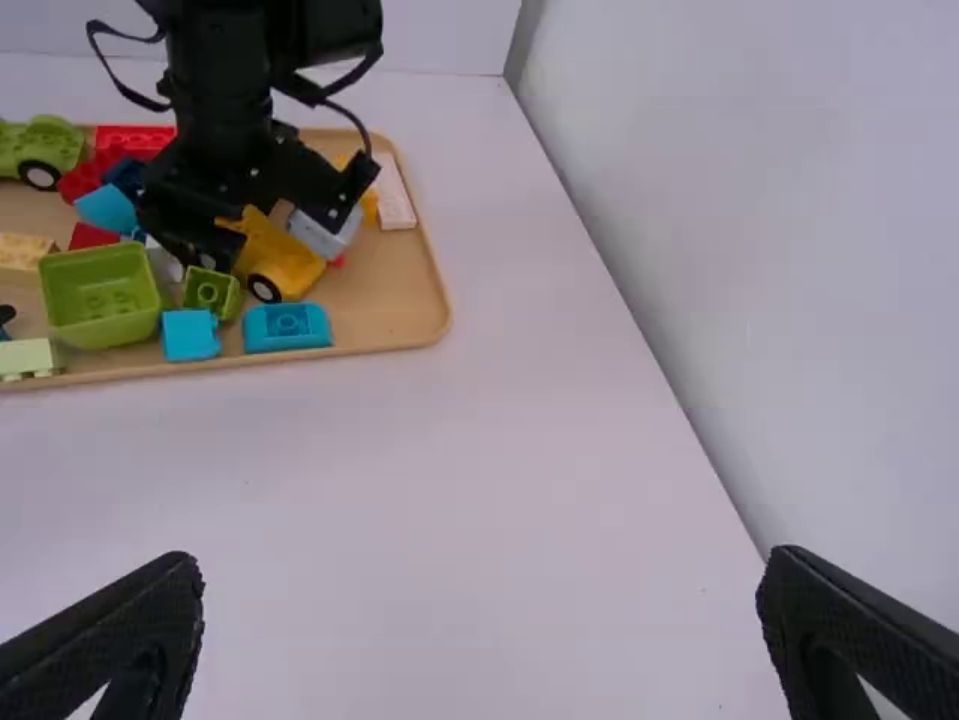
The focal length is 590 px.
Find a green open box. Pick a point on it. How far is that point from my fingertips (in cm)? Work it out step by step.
Where the fingertips would meet: at (485, 582), depth ≈ 9.5 cm
Green open box: at (101, 296), depth ≈ 40.7 cm
Ahead = object depth − fingertip depth = 40.7 − 9.5 = 31.2 cm
Right of the fingertips ≈ -26.7 cm
Down from the fingertips ≈ -8.4 cm
Distance = √(ahead² + right² + down²) = √(31.2² + (-26.7)² + (-8.4)²) = 41.9 cm
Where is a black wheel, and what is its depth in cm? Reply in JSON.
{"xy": [264, 288], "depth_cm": 44.8}
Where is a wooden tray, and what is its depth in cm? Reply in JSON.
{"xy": [403, 299], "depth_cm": 49.6}
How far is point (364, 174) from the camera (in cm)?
41.9
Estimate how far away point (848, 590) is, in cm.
7.4
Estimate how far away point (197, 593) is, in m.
0.10
